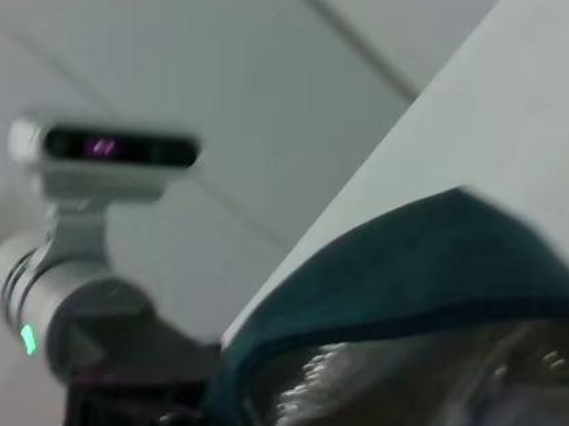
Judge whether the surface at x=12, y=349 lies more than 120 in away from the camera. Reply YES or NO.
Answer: NO
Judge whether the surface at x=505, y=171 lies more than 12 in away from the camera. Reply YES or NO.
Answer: YES
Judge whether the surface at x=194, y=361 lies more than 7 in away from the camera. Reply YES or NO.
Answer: YES
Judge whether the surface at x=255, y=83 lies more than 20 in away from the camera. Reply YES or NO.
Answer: YES
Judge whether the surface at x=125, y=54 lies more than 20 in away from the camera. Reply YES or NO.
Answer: YES
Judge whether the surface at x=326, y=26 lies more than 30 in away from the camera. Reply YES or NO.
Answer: YES
